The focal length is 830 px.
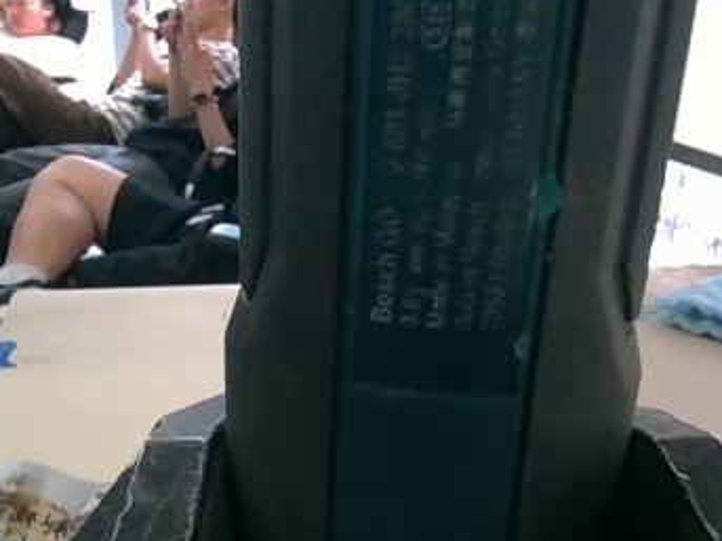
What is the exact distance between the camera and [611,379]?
2.65 inches

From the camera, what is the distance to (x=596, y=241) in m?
0.062

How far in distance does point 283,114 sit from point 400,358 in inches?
0.81

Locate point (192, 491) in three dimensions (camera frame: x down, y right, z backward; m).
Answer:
(0.018, -0.014, -0.067)

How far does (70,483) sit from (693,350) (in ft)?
1.690

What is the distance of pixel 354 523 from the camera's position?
0.069 meters

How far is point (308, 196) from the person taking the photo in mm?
63

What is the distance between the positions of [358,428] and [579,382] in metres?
0.018

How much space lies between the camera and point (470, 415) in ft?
0.212

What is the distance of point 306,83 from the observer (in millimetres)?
62

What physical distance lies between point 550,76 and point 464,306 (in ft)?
0.058

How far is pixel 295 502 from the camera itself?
0.229ft

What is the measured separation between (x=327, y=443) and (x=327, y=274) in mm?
14

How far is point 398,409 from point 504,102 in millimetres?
25

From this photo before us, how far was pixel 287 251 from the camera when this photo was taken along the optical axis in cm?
6.4

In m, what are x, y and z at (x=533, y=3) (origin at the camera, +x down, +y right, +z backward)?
(-0.018, 0.012, -0.058)

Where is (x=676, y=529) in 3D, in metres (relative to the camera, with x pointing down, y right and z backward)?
(0.021, 0.026, -0.067)

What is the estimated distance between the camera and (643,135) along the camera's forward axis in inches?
2.46
